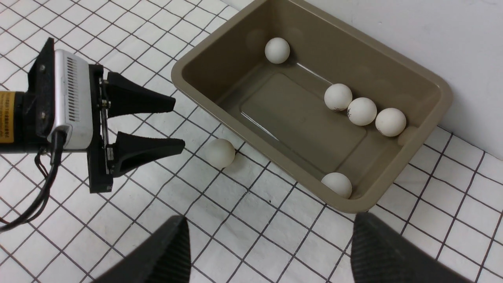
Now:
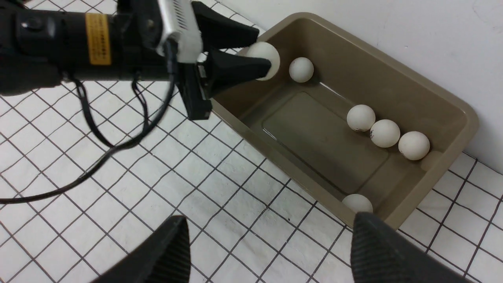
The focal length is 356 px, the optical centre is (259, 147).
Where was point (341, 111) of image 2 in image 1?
[318, 90]
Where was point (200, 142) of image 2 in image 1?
[177, 128]
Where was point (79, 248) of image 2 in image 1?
[57, 241]
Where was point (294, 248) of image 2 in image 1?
[276, 229]
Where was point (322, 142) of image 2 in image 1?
[300, 122]
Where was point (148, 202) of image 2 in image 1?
[127, 191]
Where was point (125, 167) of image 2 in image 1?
hidden
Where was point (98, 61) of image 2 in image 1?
moved
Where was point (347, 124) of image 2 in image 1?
[325, 103]
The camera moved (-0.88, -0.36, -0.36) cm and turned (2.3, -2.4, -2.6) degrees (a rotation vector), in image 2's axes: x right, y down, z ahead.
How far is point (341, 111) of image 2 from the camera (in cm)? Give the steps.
In image 1: (318, 90)
Lens distortion: small
With the camera's turn undone = (318, 90) rotated by (-2.3, 2.4, 2.6) degrees = (335, 107)
Disparity in x = 335 - 341 = -6 px, too small to triangulate
Depth: about 55.9 cm
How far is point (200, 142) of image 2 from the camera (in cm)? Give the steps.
In image 1: (177, 128)
Lens distortion: small
With the camera's turn undone = (177, 128) rotated by (-2.3, 2.4, 2.6) degrees = (193, 139)
Disparity in x = 193 - 200 = -7 px, too small to triangulate
Depth: about 53.0 cm
